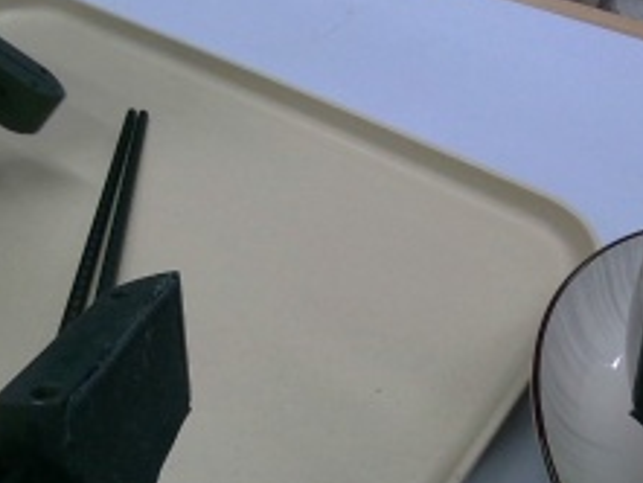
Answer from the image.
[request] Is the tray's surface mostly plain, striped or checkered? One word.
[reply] Plain
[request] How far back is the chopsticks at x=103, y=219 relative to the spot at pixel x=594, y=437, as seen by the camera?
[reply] 9.3 cm
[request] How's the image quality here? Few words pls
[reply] Soft, low resolution, a bit dim
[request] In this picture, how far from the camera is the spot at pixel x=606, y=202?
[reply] 26.4 cm
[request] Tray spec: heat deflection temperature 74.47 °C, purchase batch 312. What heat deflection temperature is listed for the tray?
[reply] The tray's listed heat deflection temperature is 74.47 °C.
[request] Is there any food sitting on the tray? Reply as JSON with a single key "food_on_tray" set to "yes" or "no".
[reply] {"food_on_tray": "no"}
